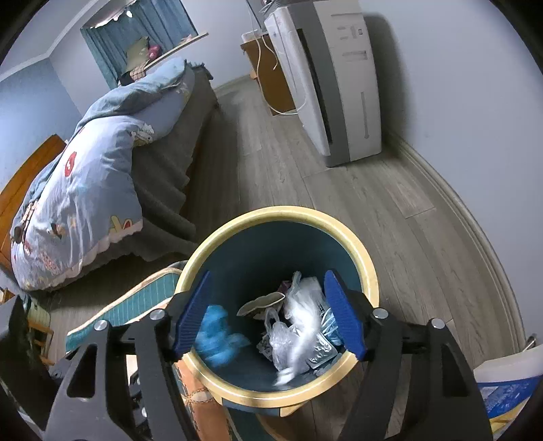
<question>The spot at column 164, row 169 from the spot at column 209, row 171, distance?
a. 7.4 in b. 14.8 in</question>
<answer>b</answer>
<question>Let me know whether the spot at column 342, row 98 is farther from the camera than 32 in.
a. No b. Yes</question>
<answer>a</answer>
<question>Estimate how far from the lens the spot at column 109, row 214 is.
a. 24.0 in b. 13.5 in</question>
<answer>b</answer>
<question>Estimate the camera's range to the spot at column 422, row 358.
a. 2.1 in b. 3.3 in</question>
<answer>a</answer>
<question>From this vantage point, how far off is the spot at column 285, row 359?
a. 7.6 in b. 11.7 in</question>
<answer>b</answer>
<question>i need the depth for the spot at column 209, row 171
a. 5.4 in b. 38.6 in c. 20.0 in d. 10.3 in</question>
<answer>b</answer>
